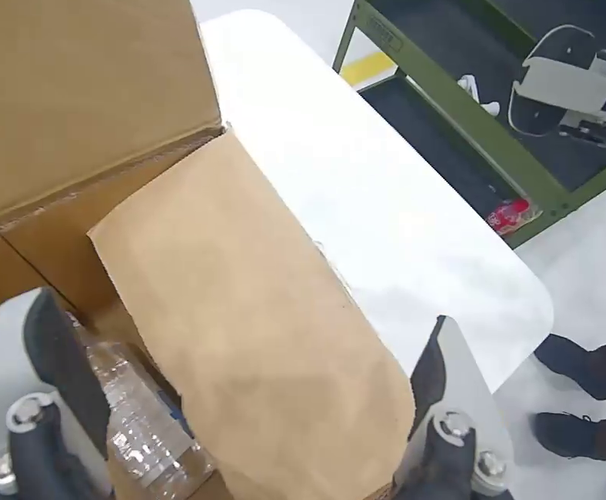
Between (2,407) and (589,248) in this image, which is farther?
(589,248)

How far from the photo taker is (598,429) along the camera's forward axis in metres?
0.97

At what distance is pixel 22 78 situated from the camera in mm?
184

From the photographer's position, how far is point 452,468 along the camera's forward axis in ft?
0.25

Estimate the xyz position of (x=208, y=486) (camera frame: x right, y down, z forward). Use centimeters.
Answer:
(-7.7, 19.7, 27.4)

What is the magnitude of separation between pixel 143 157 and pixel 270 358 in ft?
0.50

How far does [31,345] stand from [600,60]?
313 millimetres

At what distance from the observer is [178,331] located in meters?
0.21

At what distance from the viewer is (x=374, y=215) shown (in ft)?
1.51

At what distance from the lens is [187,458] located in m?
0.28

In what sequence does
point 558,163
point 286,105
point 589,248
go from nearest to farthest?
1. point 286,105
2. point 558,163
3. point 589,248

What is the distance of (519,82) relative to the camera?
0.789ft

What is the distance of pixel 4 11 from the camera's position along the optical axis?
171 millimetres

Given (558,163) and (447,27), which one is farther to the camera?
(447,27)

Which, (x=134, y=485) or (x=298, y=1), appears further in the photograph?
(x=298, y=1)

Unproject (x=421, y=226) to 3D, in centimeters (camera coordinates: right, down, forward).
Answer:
(13.9, -2.7, 46.7)

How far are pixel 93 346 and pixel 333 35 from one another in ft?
5.61

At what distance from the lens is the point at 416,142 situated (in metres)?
1.25

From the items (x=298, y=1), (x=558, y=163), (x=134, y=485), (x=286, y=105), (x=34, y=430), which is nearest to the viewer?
(x=34, y=430)

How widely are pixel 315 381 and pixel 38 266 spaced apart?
209 mm

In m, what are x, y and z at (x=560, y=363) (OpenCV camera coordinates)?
(0.756, 0.332, 1.118)

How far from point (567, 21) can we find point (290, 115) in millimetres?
1099

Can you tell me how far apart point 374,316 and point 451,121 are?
43.11 inches
